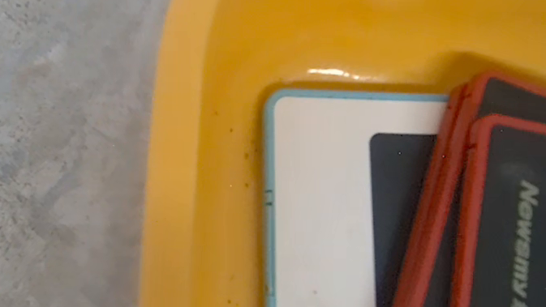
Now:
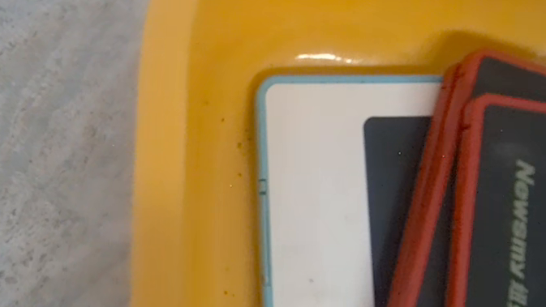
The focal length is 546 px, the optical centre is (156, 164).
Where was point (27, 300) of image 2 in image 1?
out of view
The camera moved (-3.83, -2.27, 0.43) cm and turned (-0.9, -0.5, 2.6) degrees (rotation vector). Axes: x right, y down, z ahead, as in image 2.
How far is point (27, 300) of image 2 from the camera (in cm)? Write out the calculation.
Match in image 1: out of view, so can't triangulate
Estimated depth: about 14.8 cm
